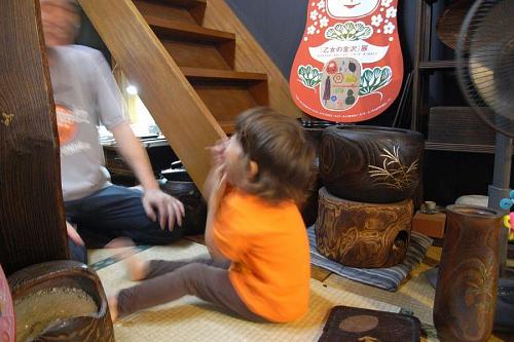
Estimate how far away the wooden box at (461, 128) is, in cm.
172.4
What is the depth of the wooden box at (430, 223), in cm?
187.8
